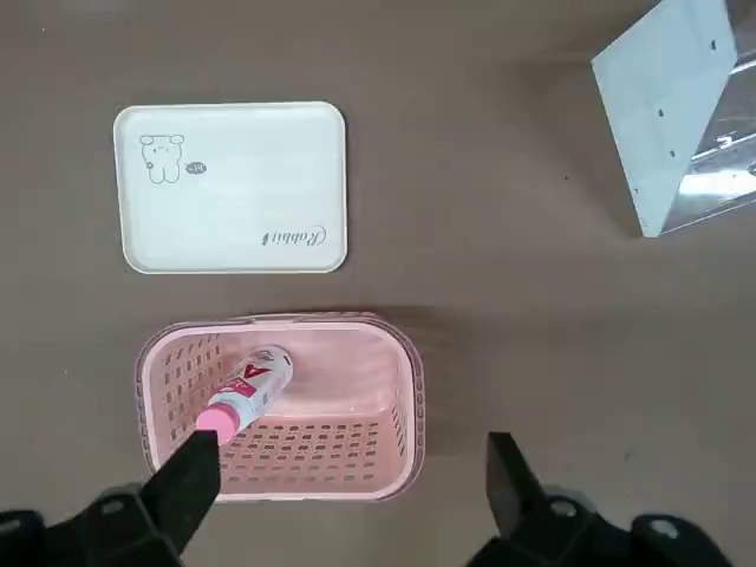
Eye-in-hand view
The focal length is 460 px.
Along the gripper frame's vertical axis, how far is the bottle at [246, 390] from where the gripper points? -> 100mm down.
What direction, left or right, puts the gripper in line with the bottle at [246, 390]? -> Left.
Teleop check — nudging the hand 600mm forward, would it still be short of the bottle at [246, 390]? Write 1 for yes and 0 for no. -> 0
